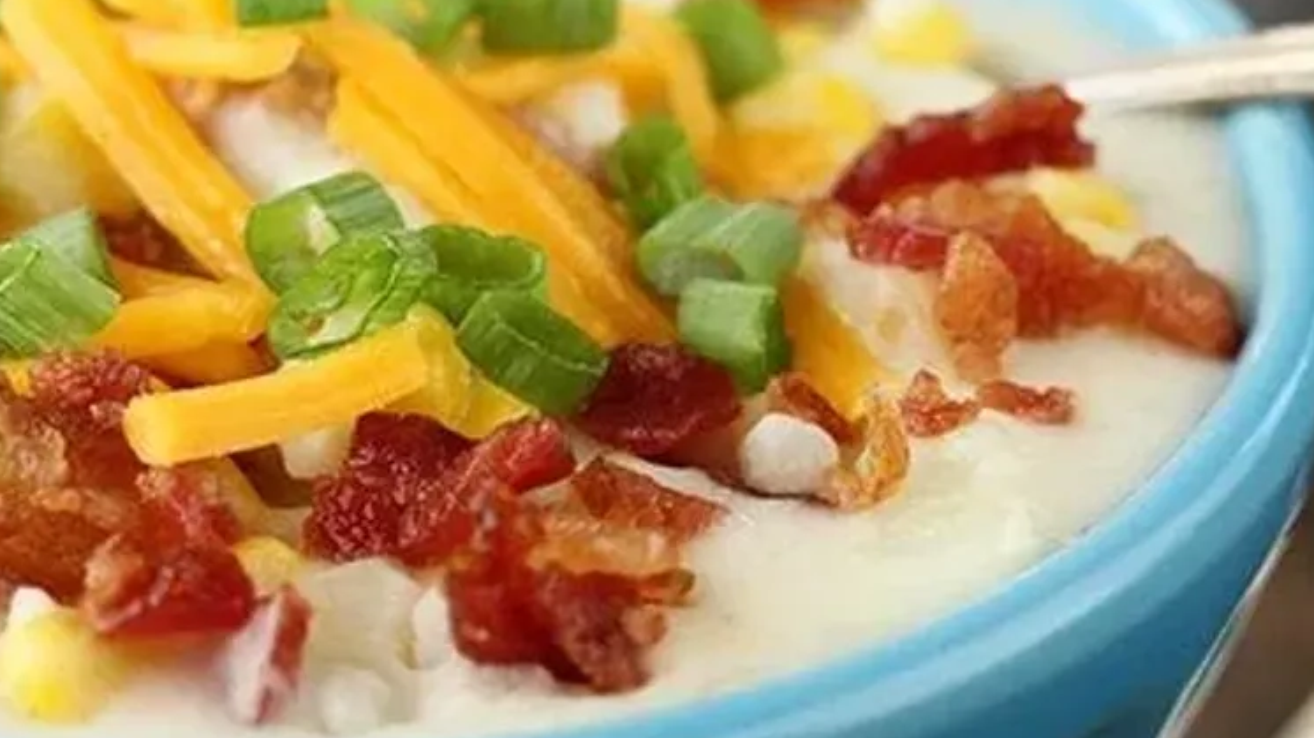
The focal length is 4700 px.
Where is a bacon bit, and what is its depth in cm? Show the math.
Pixel: (969, 147)
Opposite edges: (832, 187), (1082, 115)
Apparent span = √((1082 - 832)² + (187 - 115)²) = 260 px
Real span ≈ 1.6 cm
Depth = focal length × real span / apparent span = 4700 × 1.6 / 260 = 28.9 cm
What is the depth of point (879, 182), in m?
0.29
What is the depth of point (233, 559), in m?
0.25
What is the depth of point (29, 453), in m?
0.26
